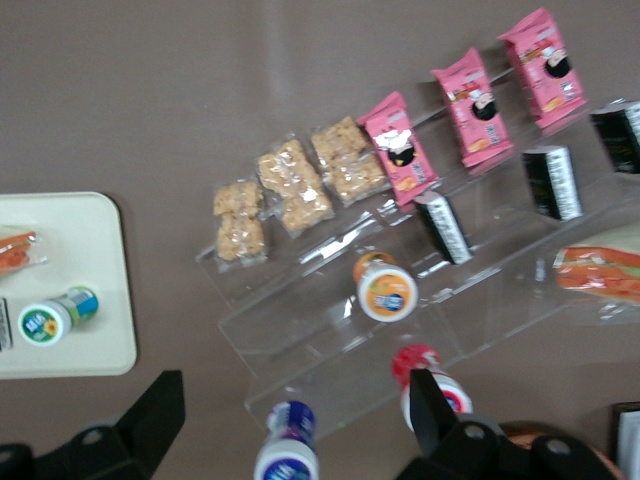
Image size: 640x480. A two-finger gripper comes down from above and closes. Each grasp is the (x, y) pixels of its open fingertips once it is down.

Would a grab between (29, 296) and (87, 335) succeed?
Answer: Yes

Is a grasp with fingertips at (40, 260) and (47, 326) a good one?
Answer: No

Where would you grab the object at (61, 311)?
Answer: [[40, 291], [73, 340]]

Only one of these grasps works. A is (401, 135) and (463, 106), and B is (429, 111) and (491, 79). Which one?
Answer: B

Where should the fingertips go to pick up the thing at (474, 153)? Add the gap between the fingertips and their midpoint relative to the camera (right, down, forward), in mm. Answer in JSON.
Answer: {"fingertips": [[437, 135], [496, 95]], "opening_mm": 86, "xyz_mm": [176, -155, 474]}

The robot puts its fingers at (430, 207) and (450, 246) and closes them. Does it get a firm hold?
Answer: No

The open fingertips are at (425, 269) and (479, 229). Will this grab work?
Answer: Yes

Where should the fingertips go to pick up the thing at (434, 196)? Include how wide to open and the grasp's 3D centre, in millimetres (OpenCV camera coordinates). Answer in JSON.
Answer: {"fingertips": [[419, 236], [461, 217]], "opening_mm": 49, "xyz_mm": [126, -15, 419]}

